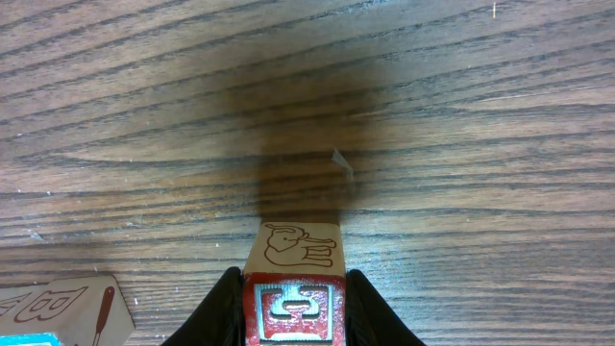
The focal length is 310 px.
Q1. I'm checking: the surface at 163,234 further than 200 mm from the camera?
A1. Nope

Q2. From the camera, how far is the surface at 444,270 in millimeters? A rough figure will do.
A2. Its depth is about 118 mm.

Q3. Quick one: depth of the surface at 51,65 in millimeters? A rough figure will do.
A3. Somewhere near 104 mm.

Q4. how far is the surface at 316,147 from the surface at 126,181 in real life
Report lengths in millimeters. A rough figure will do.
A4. I'd say 72 mm.

